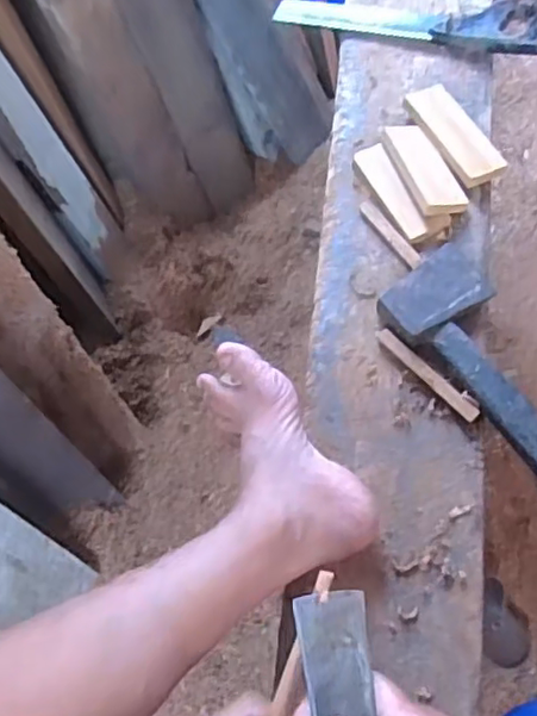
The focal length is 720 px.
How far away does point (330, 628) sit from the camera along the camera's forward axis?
0.294 m

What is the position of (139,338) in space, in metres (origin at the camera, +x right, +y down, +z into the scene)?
(-0.216, -0.031, 1.233)

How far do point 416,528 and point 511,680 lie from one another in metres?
0.636

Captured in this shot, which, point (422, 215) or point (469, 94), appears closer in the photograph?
point (422, 215)

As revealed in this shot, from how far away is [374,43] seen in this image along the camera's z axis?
2.989ft

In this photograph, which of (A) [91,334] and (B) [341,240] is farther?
(A) [91,334]

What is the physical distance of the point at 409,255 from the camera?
2.520ft

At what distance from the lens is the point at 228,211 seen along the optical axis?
1.457 metres

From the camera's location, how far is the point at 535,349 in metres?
1.352

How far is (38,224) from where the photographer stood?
1.038 meters

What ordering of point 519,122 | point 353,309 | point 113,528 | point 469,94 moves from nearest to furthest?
point 353,309, point 469,94, point 113,528, point 519,122

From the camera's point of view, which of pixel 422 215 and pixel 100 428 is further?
pixel 100 428

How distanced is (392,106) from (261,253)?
55.2cm

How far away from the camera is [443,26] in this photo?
88.0cm

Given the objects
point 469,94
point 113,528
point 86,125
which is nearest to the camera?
point 469,94

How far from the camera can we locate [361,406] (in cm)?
70.1

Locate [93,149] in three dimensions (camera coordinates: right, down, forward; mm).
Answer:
(-286, -340, 1226)

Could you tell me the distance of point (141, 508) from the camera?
108.5cm

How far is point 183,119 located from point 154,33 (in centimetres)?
15.2

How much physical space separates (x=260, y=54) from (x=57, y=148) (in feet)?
1.469

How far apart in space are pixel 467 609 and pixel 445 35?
2.166 ft

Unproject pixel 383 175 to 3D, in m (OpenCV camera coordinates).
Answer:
(0.127, -0.198, 0.800)

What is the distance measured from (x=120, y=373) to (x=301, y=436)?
65.5 cm
